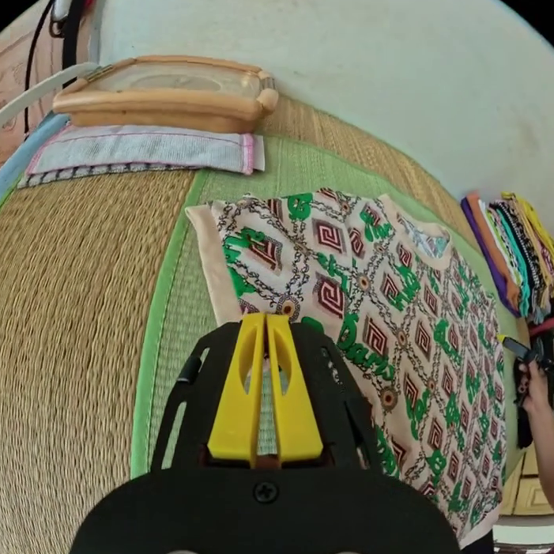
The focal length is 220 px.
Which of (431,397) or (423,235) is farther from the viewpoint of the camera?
(423,235)

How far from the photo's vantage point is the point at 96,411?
144 millimetres

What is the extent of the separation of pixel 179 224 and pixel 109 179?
0.159m

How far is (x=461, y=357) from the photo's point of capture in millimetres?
382

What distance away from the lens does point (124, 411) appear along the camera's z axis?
156mm

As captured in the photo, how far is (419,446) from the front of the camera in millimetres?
241

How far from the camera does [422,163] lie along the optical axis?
2.775 feet

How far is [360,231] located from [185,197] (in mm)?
291

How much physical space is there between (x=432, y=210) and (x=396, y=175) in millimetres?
174

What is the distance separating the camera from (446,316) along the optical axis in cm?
41.1

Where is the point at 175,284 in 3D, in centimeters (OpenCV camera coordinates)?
(-11.4, 0.6, 23.6)

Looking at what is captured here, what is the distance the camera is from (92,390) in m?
0.152

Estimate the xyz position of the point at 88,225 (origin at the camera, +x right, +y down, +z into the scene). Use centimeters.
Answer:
(-24.5, -8.2, 23.2)

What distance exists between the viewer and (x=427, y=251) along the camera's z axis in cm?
47.9

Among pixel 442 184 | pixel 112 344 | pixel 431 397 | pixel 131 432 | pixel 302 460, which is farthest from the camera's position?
pixel 442 184

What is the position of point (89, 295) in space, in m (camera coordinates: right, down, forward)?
(-0.208, 0.009, 0.196)

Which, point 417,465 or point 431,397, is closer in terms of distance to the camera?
point 417,465

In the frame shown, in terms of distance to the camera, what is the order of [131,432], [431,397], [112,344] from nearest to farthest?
[131,432] < [112,344] < [431,397]

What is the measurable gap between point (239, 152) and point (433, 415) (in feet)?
1.841

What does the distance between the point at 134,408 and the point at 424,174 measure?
3.919 feet

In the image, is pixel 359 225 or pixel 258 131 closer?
pixel 359 225

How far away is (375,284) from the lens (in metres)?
0.342
